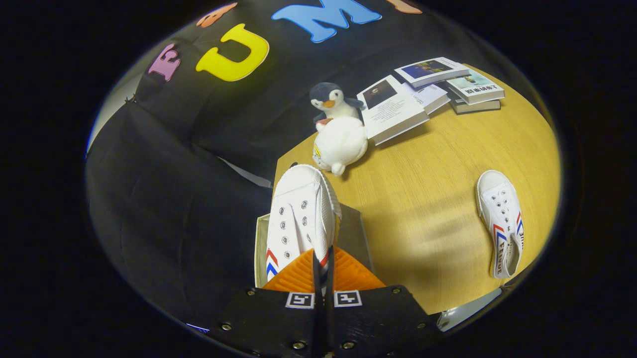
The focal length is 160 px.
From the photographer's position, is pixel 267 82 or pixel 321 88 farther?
pixel 267 82

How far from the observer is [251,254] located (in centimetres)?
85.8

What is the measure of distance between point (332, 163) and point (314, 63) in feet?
1.595

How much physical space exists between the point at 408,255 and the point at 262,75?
84.2 cm

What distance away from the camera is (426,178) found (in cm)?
31.0

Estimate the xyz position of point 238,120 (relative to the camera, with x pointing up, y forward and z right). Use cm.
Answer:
(37.4, 67.6, -42.3)

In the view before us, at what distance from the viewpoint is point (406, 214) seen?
1.033 ft

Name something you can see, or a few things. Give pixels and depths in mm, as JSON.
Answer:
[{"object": "storage box", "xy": [261, 243], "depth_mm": 318}]

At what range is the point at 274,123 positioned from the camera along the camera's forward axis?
28.42 inches

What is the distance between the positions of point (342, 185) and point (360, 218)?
0.433ft

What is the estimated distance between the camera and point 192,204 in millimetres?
671

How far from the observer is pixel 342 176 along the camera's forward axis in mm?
485

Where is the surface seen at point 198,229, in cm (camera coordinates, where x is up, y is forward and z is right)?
(-27.3, 65.6, -66.3)

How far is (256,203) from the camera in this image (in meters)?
1.009

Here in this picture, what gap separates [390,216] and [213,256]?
0.892 m

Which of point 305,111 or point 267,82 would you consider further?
point 305,111

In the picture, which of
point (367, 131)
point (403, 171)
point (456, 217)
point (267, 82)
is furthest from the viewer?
point (267, 82)

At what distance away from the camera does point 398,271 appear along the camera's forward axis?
27.1cm
